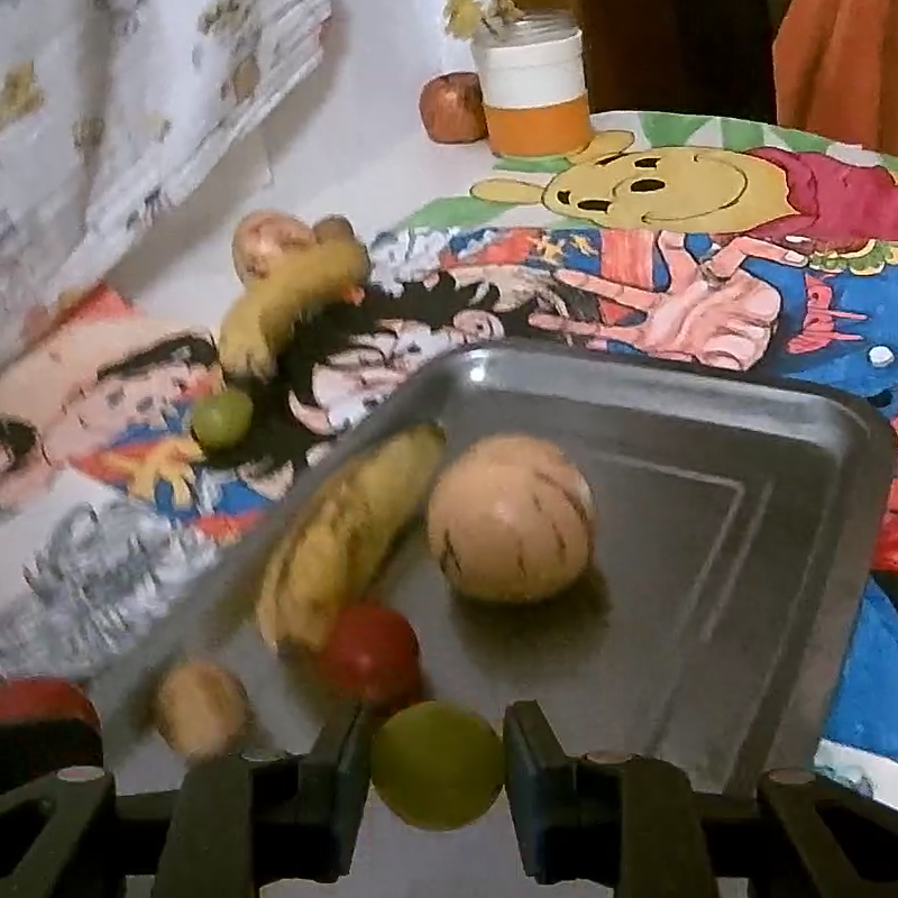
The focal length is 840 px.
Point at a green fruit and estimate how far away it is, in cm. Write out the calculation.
Pixel: (436, 762)
Edge pixels: (438, 701), (438, 831)
Span in pixels = 831 - 701 = 130 px
Actual span ~ 2.2 cm
Depth = focal length * actual span / span in pixels = 840 * 2.2 / 130 = 14.2 cm
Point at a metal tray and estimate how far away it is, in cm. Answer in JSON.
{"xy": [754, 523], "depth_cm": 27.3}
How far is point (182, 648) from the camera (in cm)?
27.1
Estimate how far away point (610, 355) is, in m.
0.343
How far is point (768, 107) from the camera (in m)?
0.741
